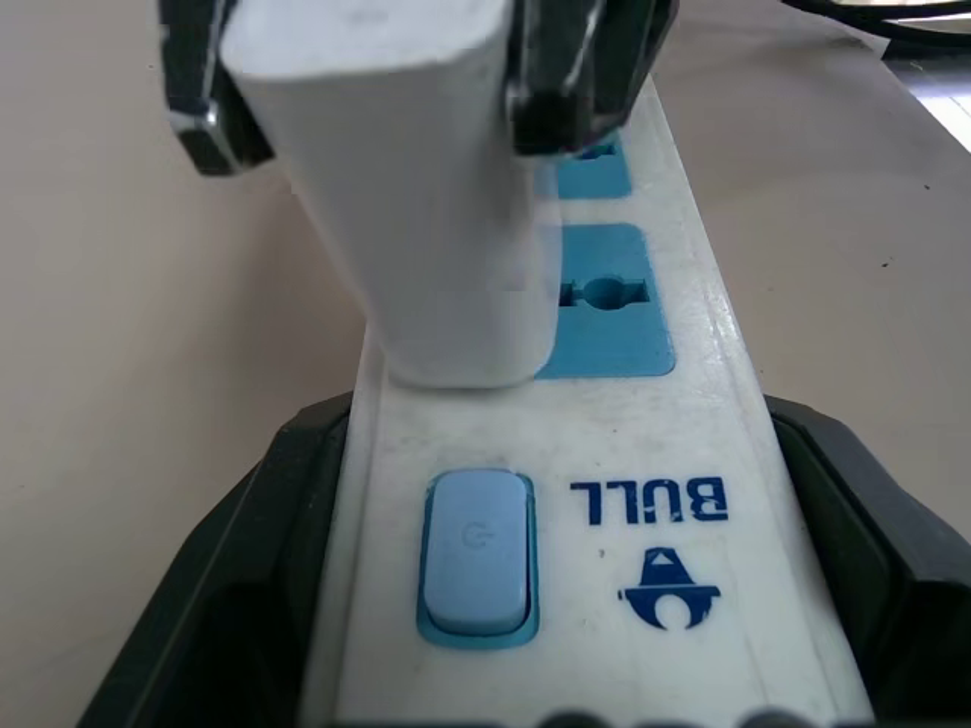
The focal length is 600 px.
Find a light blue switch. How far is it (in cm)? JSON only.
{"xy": [478, 549], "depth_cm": 6.8}
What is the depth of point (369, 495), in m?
0.074
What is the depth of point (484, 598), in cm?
6.5
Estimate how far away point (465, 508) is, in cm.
7.0
